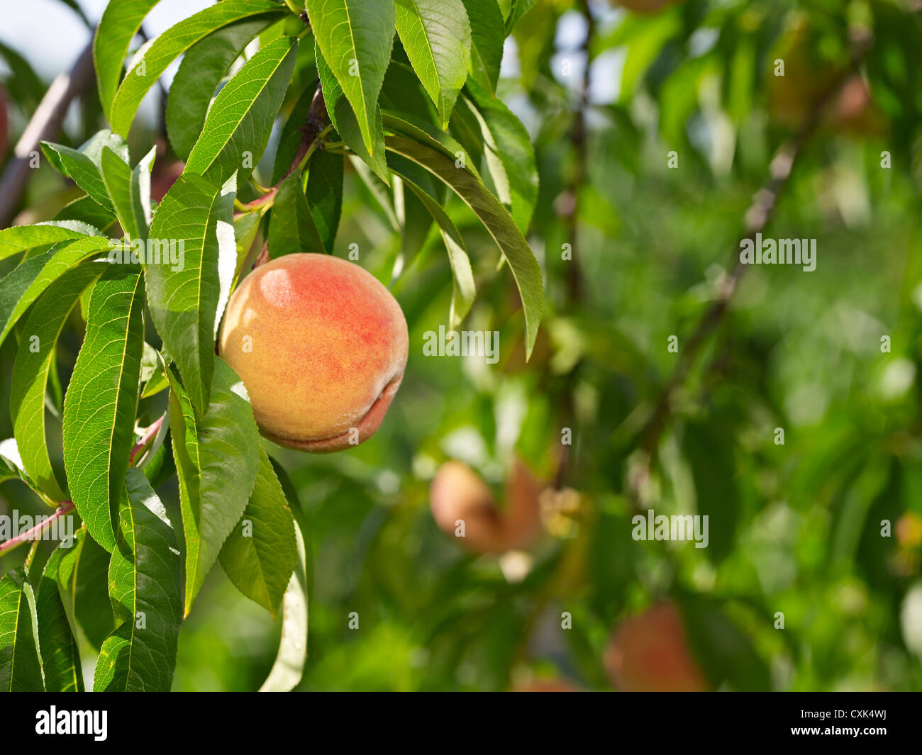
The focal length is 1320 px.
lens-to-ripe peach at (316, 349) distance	20.8 inches
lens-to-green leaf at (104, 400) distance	19.8 inches
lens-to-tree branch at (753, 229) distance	38.6 inches
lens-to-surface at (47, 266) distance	20.1 inches
